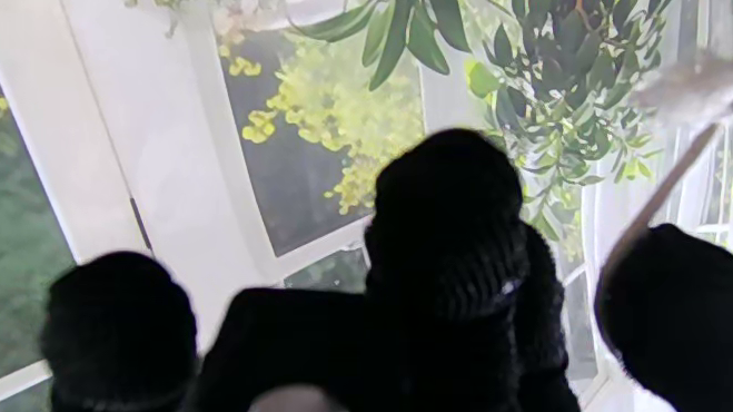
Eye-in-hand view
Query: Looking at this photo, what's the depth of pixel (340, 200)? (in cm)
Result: Its depth is about 52.6 centimeters.
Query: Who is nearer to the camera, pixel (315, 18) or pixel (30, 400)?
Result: Pixel (30, 400), by the look of it.
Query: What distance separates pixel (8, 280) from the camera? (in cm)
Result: Depth: 38.3 centimeters.
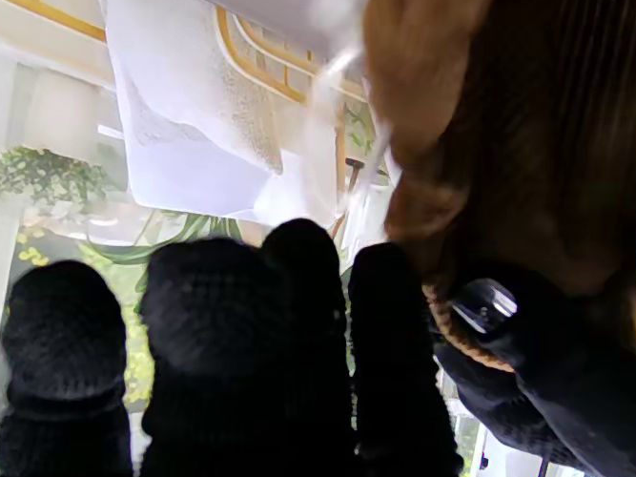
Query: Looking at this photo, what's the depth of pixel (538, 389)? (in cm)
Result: Its depth is about 13.5 centimeters.
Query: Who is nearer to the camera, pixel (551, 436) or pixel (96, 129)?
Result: Pixel (551, 436), by the look of it.
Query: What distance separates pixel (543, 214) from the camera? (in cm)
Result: Depth: 14.0 centimeters.
